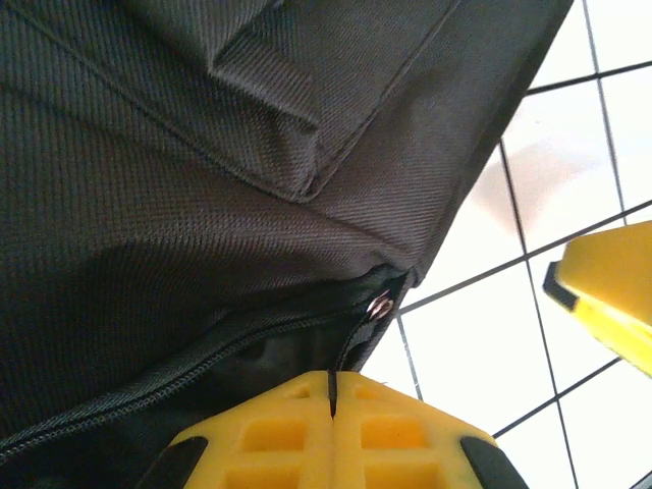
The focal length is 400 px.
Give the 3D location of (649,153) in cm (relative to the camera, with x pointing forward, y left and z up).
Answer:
(30.0, -24.4, 7.0)

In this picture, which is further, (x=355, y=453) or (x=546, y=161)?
(x=546, y=161)

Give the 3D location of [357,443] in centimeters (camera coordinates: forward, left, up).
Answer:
(6.3, -0.5, -3.1)

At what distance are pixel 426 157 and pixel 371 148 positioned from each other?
0.071 ft

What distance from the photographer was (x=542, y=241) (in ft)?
0.857

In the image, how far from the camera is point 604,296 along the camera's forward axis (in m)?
0.112

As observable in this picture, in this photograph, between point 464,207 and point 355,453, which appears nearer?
point 355,453

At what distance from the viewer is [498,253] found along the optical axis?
0.814 ft

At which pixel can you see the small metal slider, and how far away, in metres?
(380, 305), 0.127 metres

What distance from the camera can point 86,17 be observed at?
0.261 ft

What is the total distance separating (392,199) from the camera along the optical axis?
0.383 feet

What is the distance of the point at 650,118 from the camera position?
0.299 m

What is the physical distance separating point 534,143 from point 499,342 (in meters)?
0.129

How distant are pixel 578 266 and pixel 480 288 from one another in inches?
4.83

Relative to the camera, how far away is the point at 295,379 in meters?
0.085

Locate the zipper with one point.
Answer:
(154, 395)

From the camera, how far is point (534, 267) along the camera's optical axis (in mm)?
259

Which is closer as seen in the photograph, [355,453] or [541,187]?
[355,453]

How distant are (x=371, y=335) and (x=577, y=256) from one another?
69 millimetres
